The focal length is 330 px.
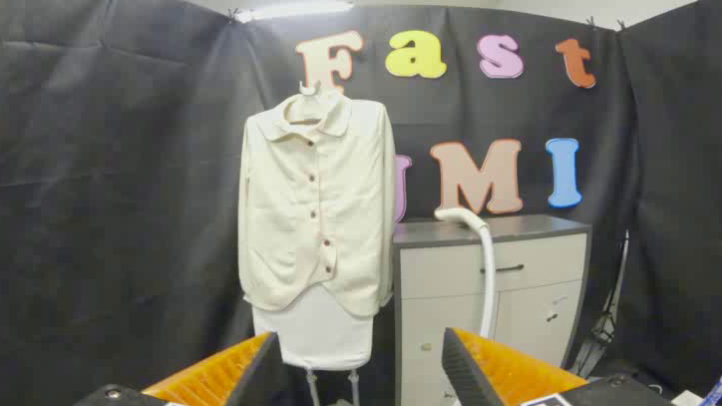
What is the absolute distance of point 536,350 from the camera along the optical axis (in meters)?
0.767

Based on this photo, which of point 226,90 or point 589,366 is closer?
point 226,90

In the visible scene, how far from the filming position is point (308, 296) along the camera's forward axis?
0.820 m

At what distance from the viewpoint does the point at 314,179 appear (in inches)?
33.35

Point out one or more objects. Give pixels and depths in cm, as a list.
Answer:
- white ironing board (324, 336): 79.7 cm
- cream button-up shirt (317, 206): 83.7 cm
- grey cabinet (540, 291): 74.9 cm

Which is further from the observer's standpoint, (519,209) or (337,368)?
(519,209)

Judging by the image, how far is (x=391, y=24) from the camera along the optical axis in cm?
115.2

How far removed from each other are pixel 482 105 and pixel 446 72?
0.203 metres

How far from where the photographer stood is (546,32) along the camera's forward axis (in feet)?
3.567

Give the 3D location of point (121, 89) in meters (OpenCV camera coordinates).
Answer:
(-0.696, -0.377, 0.701)

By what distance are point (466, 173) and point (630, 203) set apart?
82.6cm

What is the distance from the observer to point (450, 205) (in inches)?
46.57

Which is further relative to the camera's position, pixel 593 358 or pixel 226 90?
pixel 593 358

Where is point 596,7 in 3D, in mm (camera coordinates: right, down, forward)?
(1212, -1172, 1040)

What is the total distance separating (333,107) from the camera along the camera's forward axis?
0.835 m

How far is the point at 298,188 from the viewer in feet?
2.796

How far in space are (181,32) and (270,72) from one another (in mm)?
429

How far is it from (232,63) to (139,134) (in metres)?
0.552
